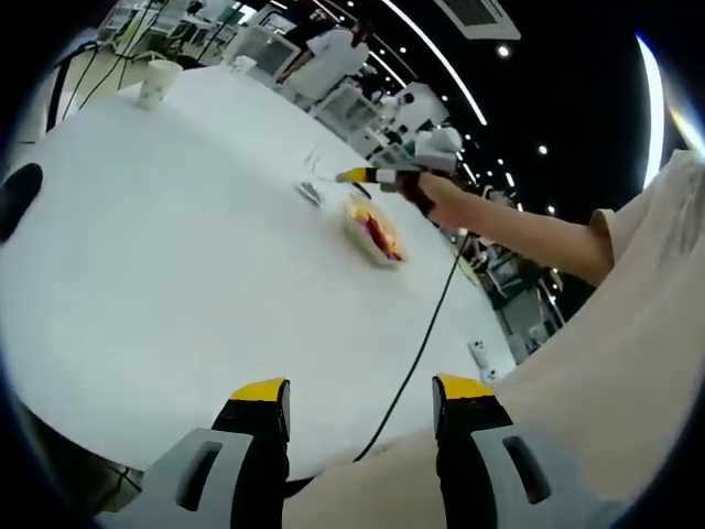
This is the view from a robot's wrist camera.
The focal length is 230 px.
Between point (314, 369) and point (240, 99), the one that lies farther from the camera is point (240, 99).
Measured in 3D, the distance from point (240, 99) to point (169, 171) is 46 centimeters.
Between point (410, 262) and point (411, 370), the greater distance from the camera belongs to point (410, 262).
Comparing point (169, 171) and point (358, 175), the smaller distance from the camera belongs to point (169, 171).
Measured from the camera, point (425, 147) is 32 centimeters away.
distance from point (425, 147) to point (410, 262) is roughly 40 centimeters
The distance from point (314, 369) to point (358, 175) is 30 centimeters.
